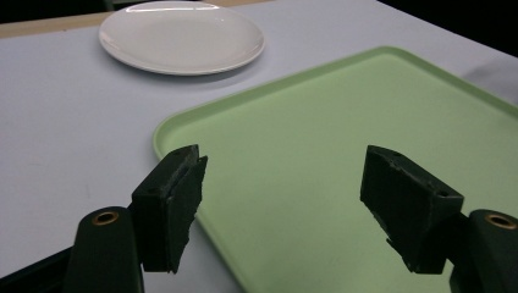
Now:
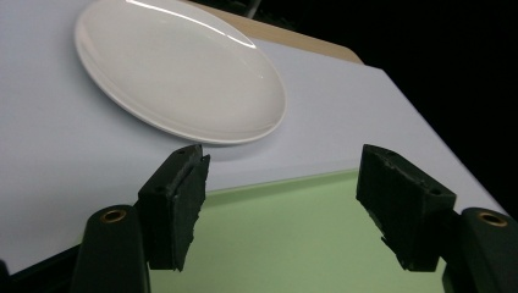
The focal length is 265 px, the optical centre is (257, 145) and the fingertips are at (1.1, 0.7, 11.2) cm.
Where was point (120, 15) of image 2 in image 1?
[127, 20]
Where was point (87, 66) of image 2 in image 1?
[112, 53]
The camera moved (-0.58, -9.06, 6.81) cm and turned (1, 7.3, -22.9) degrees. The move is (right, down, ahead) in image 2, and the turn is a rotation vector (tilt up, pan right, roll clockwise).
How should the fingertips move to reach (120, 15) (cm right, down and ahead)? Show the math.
Same point in image 1: (127, 20)
Lens distortion: small
With the camera's turn undone = (127, 20) rotated by (-1, -7.3, 22.9) degrees = (148, -31)
Parallax in y = -31 - 15 = -46 px
Pixels from centre = -31 - 145 = -176 px
Depth = (focal length * move down - pixels from centre * move ahead) / parallax = (265 * (-9.06) - (-176) * 6.81) / (-46) = (-2400.9 - (-1198.56)) / (-46) = -1202.34 / (-46) = 26.1 cm
Right of the camera ~ -13.7 cm
Down from the camera ~ -13.0 cm
Offset = (right, down, depth) - fingertips = (-13.7, -13.0, 26.1) - (1.1, 0.7, 11.2) = (-14.8, -13.7, 14.9) cm
Between the fingers? no
